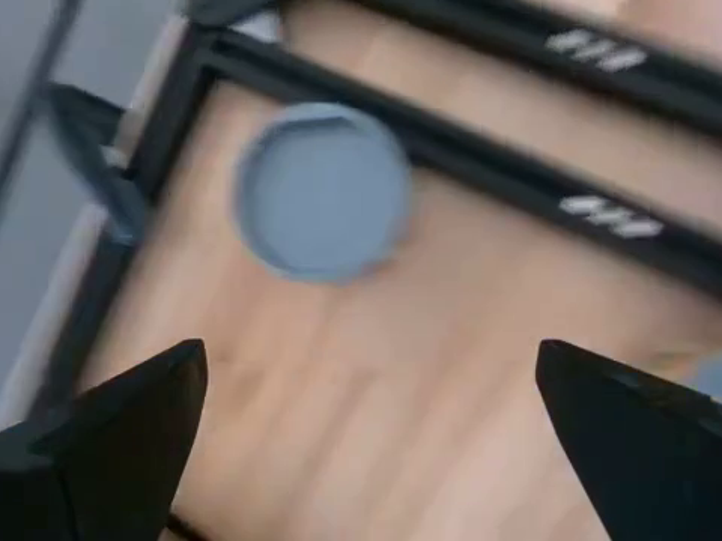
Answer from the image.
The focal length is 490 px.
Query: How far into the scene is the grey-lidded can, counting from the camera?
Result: 196 millimetres.
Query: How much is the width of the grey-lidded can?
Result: 68 millimetres.
